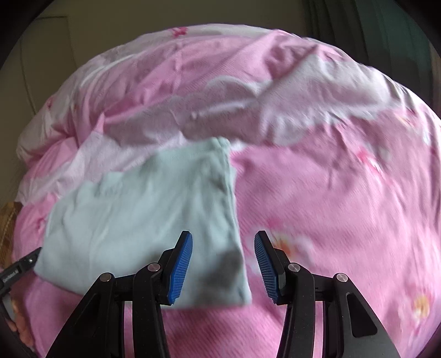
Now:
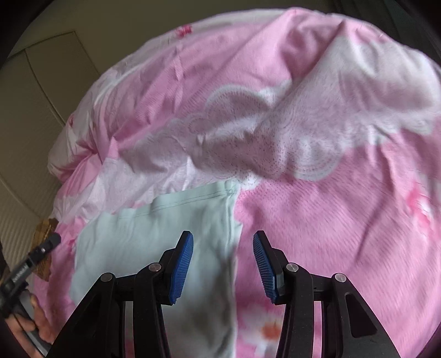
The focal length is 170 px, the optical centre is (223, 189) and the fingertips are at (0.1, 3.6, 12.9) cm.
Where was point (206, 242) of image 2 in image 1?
[205, 183]
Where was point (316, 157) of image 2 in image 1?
[288, 129]
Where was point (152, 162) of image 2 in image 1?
[143, 134]
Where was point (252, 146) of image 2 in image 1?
[242, 119]
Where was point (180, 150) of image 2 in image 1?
[174, 125]
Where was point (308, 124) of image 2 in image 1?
[284, 107]
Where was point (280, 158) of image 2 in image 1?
[262, 128]
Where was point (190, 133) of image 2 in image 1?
[186, 109]
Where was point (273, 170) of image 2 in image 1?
[256, 137]
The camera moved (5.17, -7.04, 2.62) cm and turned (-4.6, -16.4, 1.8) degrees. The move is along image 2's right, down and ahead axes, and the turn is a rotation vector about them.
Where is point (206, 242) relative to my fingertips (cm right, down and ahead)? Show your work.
In image 1: (205, 183)
Lens distortion: small
With the camera's turn undone = (205, 183) rotated by (4.6, 16.4, -1.8) degrees = (254, 169)
Disparity in y = 169 − 242 = -73 px
Pixels from centre = 169 − 189 = -20 px
Depth = (focal length × move down − pixels from centre × move ahead) / disparity = (170 × (-7.04) − (-20) × 2.62) / (-73) = (-1196.8 − (-52.4)) / (-73) = -1144.4 / (-73) = 15.7 cm
Right of the camera ≈ -1.6 cm
Down from the camera ≈ 5.1 cm
Offset = (right, down, depth) − fingertips = (-1.6, 5.1, 15.7) − (0.1, 3.6, 12.9) = (-1.7, 1.5, 2.8) cm
Between the fingers? no
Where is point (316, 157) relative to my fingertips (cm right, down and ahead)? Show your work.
In image 1: (288, 129)
Lens distortion: too large to triangulate
Depth by eye ≈ 14.0 cm
Right of the camera ≈ 8.7 cm
Down from the camera ≈ -3.0 cm
Offset = (right, down, depth) − fingertips = (8.7, -3.0, 14.0) − (0.1, 3.6, 12.9) = (8.6, -6.6, 1.1) cm
Between the fingers? no
